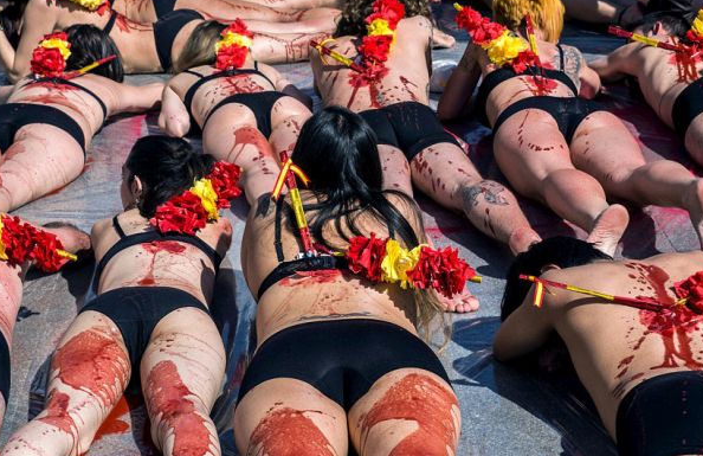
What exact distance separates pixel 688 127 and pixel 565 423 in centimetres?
220

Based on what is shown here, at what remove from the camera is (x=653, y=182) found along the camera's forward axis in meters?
4.50

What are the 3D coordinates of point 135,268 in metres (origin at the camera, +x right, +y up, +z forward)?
(-0.77, -0.14, 3.93)

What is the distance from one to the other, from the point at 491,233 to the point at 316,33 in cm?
275

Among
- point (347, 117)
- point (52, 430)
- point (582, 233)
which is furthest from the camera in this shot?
point (582, 233)

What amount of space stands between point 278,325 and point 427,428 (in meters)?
0.65

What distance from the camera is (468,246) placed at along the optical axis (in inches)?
187

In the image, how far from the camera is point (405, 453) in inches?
116

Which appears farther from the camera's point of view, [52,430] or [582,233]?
[582,233]

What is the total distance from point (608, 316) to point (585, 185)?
128 centimetres

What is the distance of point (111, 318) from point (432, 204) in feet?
6.29

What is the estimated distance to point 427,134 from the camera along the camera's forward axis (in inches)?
202

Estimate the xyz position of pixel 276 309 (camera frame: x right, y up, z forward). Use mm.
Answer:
(-241, -261, 3520)

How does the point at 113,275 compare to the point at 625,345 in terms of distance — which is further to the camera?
the point at 113,275

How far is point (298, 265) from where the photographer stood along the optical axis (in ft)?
11.8

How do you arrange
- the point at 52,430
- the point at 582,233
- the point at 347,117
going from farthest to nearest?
the point at 582,233, the point at 347,117, the point at 52,430

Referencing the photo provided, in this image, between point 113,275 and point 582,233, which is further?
point 582,233

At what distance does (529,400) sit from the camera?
12.1 feet

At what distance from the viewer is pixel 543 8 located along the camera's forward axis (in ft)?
18.2

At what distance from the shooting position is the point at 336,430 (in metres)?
3.09

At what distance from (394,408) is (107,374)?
96 cm

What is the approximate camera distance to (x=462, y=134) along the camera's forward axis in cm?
573

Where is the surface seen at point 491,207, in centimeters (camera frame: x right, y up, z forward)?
(59, 8, 463)
